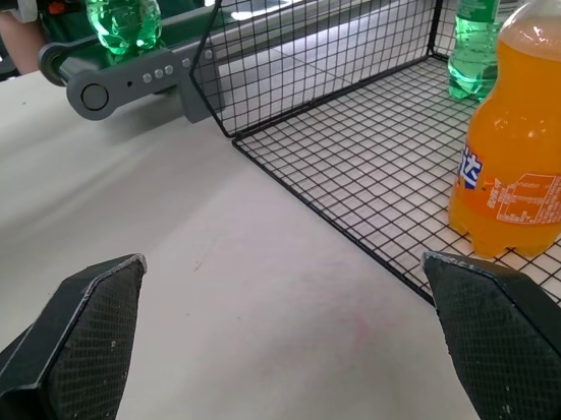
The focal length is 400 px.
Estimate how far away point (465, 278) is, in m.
0.08
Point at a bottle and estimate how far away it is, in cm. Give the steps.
Pixel: (125, 24)
Edge pixels: (93, 27), (160, 27)
Apparent size = 160 - 93 = 67 px
Real size ~ 5.9 cm
Depth = focal length * real size / apparent size = 400 * 5.9 / 67 = 35.2 cm
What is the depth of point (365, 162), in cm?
32.5
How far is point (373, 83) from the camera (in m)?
0.42
